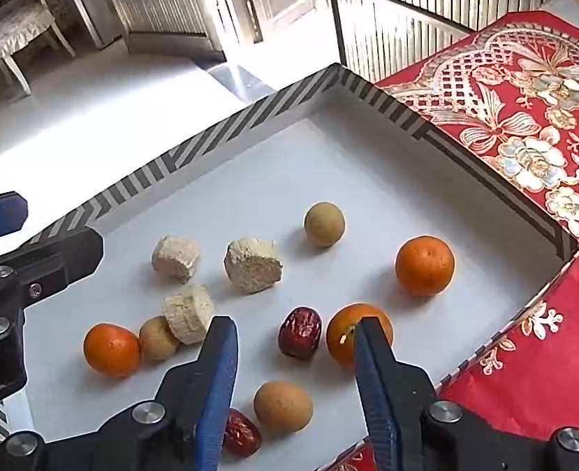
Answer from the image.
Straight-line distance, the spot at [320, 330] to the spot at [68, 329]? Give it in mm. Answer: Close to 171 mm.
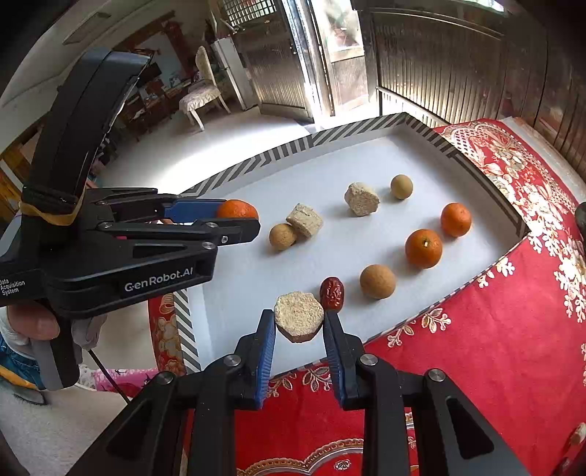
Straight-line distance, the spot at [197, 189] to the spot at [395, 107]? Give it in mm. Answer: Close to 1028 mm.
